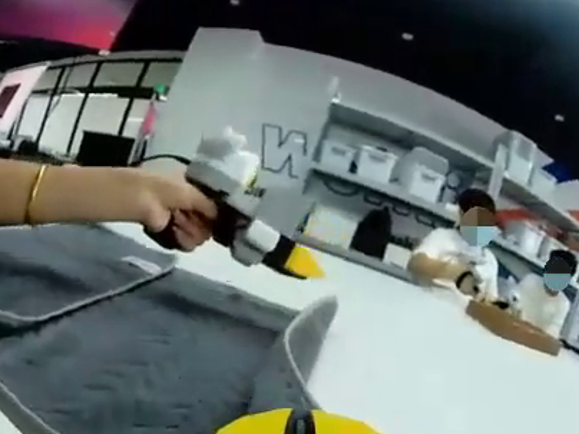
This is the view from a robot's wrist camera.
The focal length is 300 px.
Which is the closer of the two, the surface at (413,192) or the surface at (171,179)?
surface at (171,179)
Point to the white tabletop.
(502,403)
So is the surface at (344,119) further from the camera than 200 cm, would you say? (yes/no)
yes
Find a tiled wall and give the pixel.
not in frame
